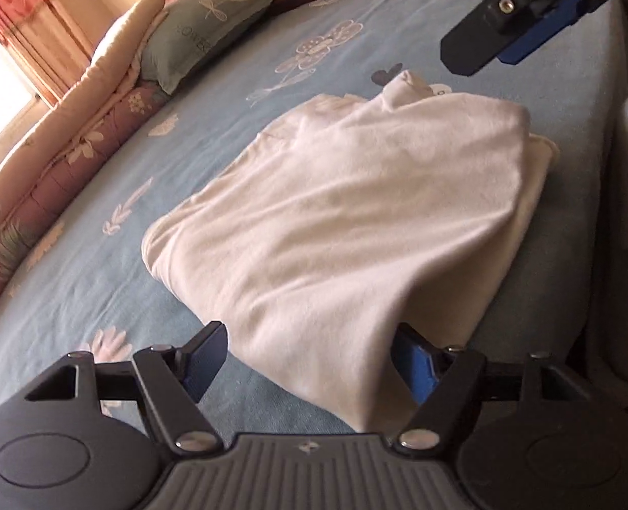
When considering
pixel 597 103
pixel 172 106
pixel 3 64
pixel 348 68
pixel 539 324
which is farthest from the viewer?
pixel 3 64

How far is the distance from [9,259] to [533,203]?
1.08 meters

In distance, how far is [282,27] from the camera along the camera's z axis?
792 millimetres

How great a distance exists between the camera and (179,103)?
79.6cm

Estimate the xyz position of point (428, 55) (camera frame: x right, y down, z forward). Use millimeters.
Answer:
(120, -207, 345)

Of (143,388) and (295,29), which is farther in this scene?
(295,29)

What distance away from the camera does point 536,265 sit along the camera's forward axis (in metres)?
0.17

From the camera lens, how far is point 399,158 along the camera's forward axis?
20.3 cm

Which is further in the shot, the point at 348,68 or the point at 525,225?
the point at 348,68

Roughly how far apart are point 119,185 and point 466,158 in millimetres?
631

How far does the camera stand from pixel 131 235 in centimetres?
44.8

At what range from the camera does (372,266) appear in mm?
171

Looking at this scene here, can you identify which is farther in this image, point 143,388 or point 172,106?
point 172,106

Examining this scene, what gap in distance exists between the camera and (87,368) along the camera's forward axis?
0.266 ft

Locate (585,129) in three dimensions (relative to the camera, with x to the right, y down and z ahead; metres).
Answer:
(0.181, -0.081, 0.195)

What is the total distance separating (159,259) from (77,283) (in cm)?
27.4

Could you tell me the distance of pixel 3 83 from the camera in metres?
1.65

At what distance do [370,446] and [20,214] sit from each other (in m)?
1.06

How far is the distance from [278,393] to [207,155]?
1.189 ft

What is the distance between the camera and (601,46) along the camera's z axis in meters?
0.23

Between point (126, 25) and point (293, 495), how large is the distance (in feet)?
3.83

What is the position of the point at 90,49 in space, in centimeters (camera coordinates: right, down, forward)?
(-141.8, -129.1, 184.7)

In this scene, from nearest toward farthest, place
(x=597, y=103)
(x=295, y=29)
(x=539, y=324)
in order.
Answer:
(x=539, y=324), (x=597, y=103), (x=295, y=29)
